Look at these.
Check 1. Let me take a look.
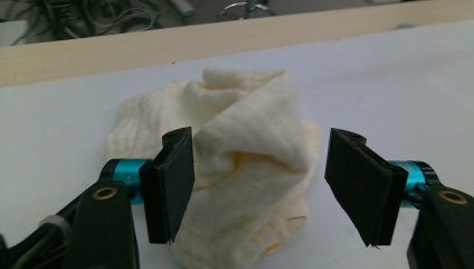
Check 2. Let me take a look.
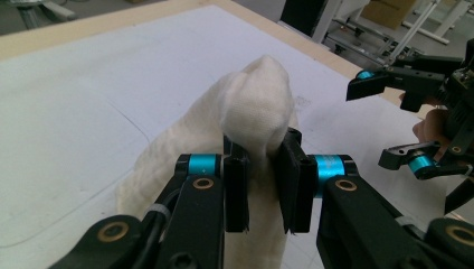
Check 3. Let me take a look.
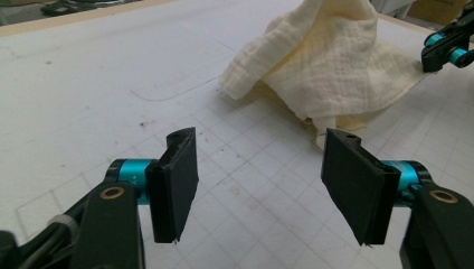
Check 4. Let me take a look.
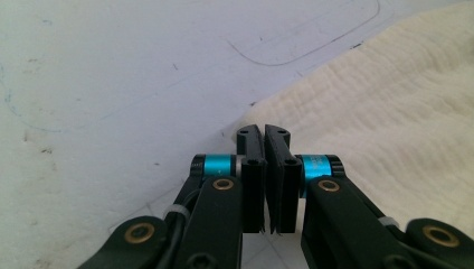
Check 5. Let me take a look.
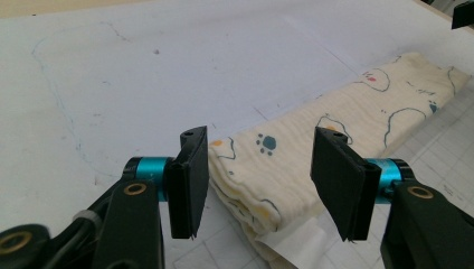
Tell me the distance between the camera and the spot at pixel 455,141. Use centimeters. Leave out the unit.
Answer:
24.4
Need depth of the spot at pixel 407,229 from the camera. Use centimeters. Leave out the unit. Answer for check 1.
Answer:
17.0
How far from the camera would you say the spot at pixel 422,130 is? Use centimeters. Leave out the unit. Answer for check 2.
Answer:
25.3
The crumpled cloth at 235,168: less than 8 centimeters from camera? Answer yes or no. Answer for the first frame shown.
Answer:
No
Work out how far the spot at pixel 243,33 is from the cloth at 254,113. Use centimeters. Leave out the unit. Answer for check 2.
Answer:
41.4
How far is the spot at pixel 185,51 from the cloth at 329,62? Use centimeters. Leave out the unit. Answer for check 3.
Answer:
18.5
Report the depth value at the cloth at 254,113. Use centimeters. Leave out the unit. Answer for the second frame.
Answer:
9.4
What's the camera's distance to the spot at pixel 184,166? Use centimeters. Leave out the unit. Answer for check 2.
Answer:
8.4
